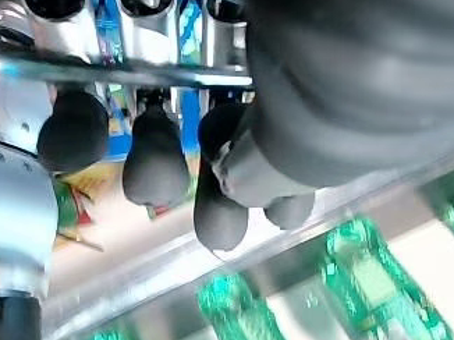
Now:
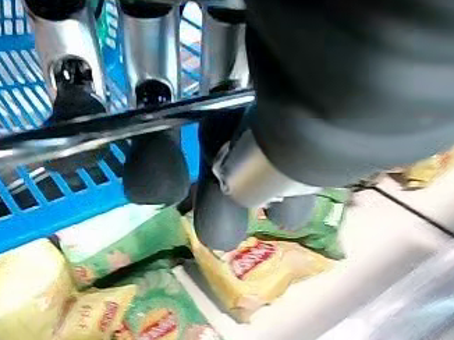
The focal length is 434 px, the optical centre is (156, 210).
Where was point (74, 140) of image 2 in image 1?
moved
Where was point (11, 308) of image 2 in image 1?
hidden
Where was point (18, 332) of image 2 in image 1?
hidden
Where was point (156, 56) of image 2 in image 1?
moved
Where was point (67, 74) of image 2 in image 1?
moved
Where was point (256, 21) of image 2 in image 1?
on the gripper
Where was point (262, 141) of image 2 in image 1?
on the gripper
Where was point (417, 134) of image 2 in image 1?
on the gripper
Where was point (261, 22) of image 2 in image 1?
on the gripper
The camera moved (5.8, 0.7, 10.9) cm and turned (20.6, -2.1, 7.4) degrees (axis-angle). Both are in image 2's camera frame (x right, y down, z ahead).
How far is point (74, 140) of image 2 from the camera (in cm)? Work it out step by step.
In image 1: it moved, so can't triangulate
Depth by eye ~ 10.0 cm
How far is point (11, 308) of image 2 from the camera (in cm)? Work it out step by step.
In image 1: hidden, so can't triangulate
Depth by eye ~ 53.5 cm
